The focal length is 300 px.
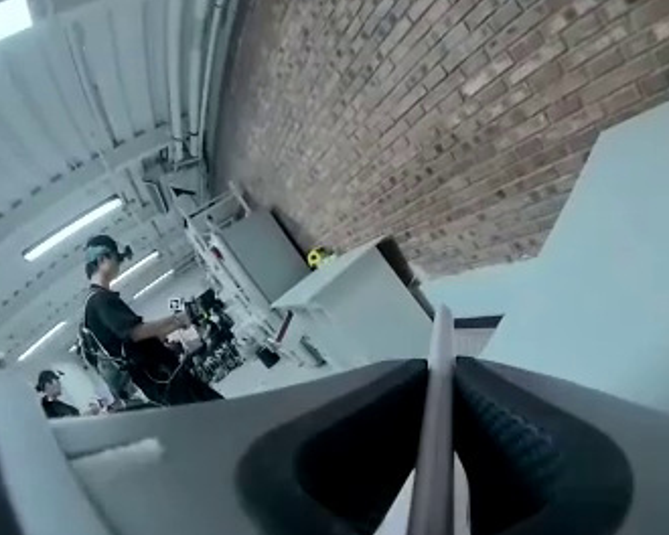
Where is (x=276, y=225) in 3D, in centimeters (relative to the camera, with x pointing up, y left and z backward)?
(39.0, 56.4, -307.8)

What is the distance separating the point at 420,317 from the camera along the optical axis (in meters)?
1.862

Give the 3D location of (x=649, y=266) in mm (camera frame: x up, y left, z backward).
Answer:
(-11, -278, -182)

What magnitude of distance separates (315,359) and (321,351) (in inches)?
16.03

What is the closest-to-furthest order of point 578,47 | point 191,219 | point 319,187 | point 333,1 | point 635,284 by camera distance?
point 635,284, point 578,47, point 333,1, point 319,187, point 191,219

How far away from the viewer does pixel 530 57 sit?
0.666m

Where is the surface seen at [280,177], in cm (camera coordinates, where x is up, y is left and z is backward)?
(72.5, 46.4, -256.0)

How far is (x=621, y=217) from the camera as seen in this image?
266mm

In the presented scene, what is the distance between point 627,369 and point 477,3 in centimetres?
108.8

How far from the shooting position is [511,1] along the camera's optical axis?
0.596 metres

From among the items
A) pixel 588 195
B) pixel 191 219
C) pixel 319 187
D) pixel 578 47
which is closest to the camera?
pixel 588 195

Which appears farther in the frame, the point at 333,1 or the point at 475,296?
the point at 475,296

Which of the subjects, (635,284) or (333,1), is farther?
(333,1)

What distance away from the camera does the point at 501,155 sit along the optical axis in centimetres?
96.1

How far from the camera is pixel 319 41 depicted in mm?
1336

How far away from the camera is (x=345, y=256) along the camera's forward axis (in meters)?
2.160

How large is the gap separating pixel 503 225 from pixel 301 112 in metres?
1.384

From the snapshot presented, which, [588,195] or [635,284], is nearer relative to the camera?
[635,284]

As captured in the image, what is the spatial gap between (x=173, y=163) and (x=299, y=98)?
8.202 feet

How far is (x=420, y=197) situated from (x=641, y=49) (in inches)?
44.52

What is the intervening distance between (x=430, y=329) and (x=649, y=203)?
5.634ft

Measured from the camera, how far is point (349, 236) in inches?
88.51

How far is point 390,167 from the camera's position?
148.8 cm
